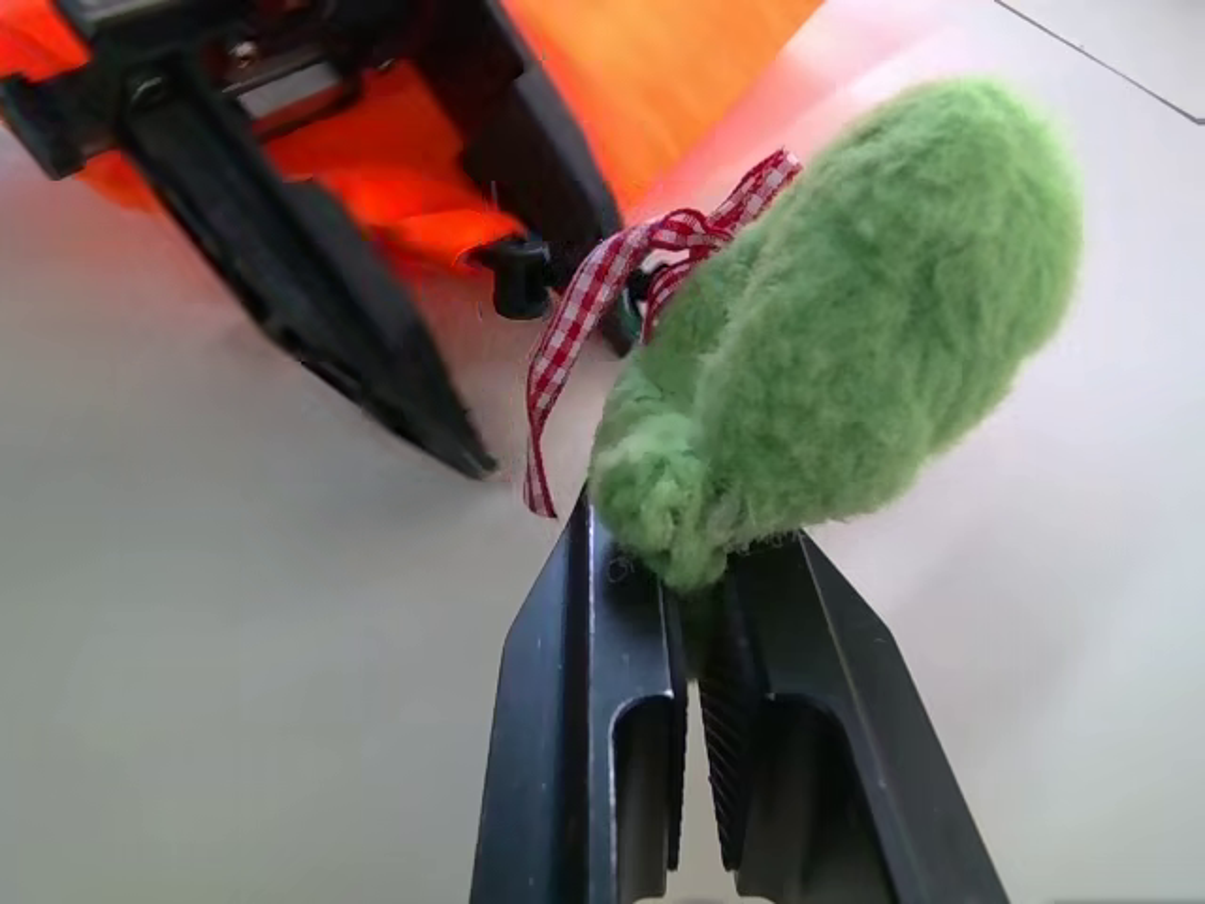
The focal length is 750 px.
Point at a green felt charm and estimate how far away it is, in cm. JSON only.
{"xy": [868, 339], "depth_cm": 5.7}
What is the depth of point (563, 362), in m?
0.095
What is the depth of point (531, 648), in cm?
6.4
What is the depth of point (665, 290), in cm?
9.3
